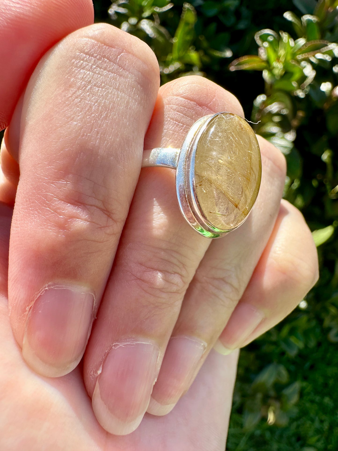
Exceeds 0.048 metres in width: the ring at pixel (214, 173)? no
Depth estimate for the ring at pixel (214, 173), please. approx. 4.2 inches
